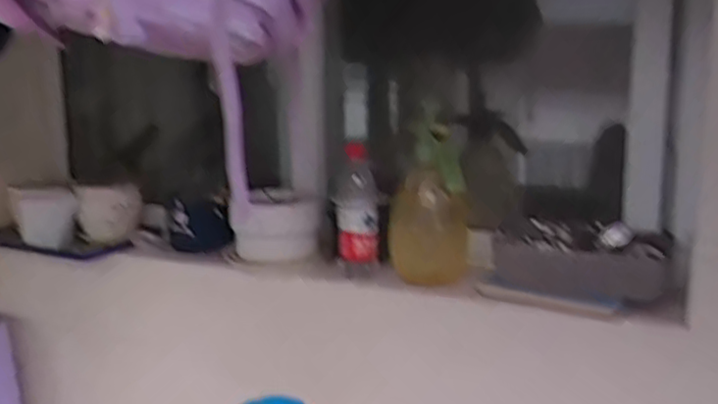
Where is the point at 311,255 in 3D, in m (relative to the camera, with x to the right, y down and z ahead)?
(-0.083, 0.094, 1.219)

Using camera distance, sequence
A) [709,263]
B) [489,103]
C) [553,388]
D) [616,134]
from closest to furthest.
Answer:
[709,263] → [553,388] → [616,134] → [489,103]

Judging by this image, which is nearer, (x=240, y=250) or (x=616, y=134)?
(x=240, y=250)

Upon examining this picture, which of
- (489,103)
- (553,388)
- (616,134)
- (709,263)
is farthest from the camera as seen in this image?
(489,103)

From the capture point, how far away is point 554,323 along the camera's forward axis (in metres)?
1.088

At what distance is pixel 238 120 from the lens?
0.626 meters

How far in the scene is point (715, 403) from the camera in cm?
109.3

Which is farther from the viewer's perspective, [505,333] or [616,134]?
[616,134]

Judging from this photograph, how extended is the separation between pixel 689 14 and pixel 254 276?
0.823m

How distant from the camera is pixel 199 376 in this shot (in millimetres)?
1087

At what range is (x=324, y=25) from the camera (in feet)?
4.417

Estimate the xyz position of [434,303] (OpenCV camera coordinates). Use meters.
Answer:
(0.127, 0.172, 1.176)

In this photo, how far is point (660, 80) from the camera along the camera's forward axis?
1055mm

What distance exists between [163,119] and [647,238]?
1144mm

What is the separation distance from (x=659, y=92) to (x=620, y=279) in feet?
0.958

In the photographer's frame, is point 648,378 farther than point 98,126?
No

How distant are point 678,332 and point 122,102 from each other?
1.328 m

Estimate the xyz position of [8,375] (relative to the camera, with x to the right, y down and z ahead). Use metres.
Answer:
(-0.737, 0.364, 1.462)

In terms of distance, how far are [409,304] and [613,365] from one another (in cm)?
34.2

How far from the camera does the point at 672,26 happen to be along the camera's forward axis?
1090 mm

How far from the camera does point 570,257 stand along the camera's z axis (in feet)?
3.460

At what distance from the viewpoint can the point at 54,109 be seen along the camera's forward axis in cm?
159.5

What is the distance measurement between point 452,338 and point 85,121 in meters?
1.091
